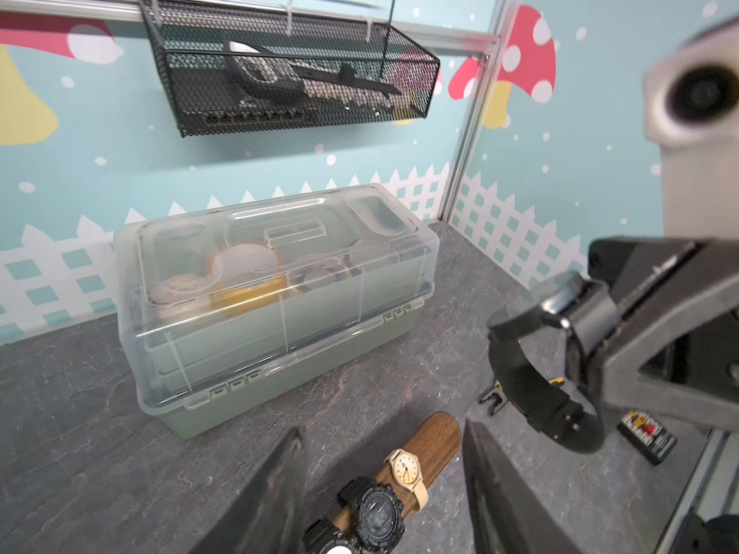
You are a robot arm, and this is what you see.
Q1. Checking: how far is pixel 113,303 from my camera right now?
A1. 0.594 metres

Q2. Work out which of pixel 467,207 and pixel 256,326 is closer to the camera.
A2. pixel 256,326

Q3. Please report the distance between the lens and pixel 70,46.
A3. 0.388 metres

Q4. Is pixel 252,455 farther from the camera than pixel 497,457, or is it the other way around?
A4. pixel 252,455

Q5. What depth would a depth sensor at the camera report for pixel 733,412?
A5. 0.094 metres

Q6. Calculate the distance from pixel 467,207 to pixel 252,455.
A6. 0.777 metres

